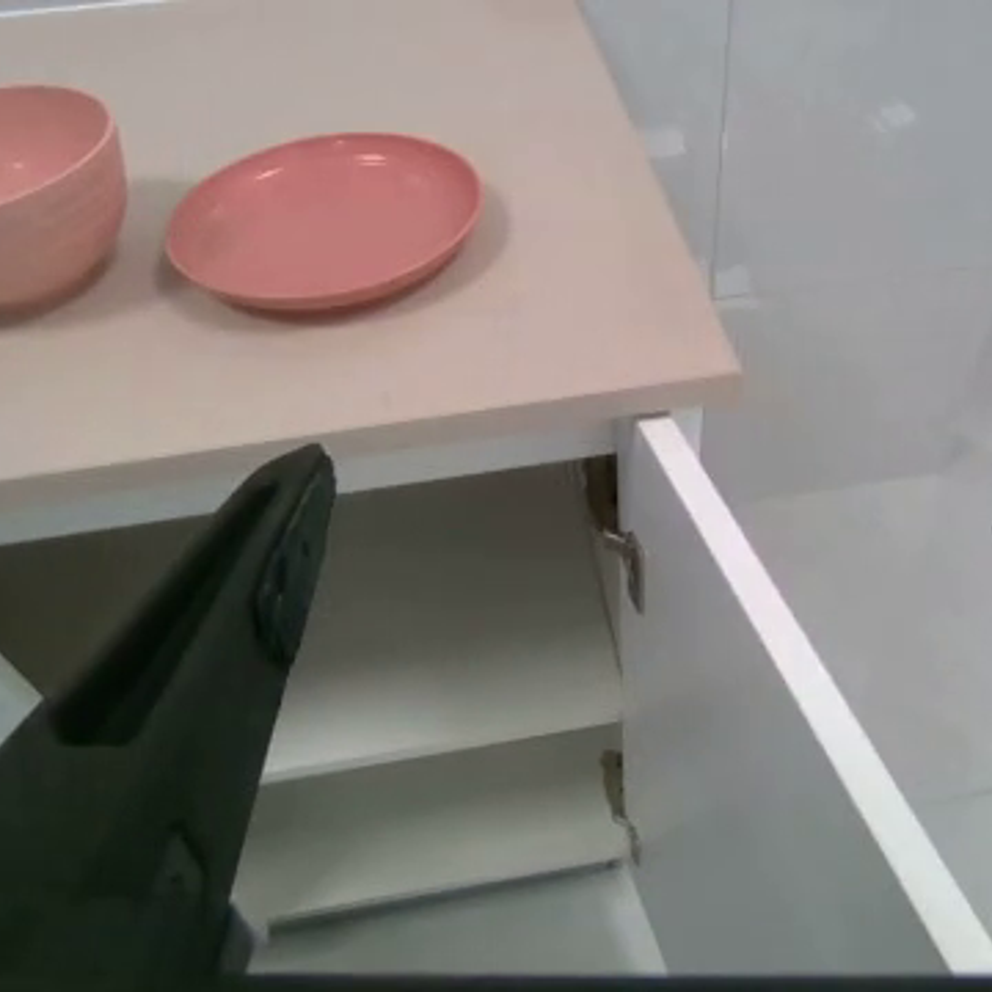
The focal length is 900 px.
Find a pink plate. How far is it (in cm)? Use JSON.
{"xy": [323, 219], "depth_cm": 51.4}
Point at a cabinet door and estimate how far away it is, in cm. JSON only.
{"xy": [797, 720], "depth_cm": 34.4}
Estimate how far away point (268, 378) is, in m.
0.42
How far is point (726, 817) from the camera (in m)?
0.48
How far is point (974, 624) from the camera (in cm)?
121.1
